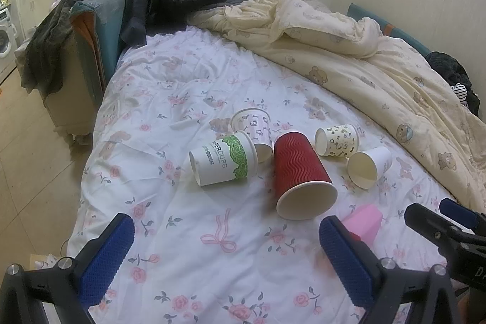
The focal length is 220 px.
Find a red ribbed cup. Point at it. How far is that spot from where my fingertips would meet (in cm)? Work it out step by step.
Where the fingertips would meet: pixel (225, 211), depth ≈ 13.1 cm
Red ribbed cup: pixel (301, 178), depth ≈ 26.1 cm
Forward = object depth − fingertip depth = 26.1 − 13.1 = 13.0 cm
Right of the fingertips ≈ 9.5 cm
Down from the fingertips ≈ -0.4 cm
Straight-line distance = √(forward² + right² + down²) = √(13.0² + 9.5² + (-0.4)²) = 16.1 cm
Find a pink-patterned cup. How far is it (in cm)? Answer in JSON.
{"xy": [255, 132], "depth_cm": 33.3}
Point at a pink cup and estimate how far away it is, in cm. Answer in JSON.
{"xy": [365, 223], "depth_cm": 24.4}
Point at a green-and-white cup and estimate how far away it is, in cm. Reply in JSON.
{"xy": [223, 164], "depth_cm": 28.8}
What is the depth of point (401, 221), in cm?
29.7
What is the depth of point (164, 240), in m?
0.25
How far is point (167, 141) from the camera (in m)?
0.34
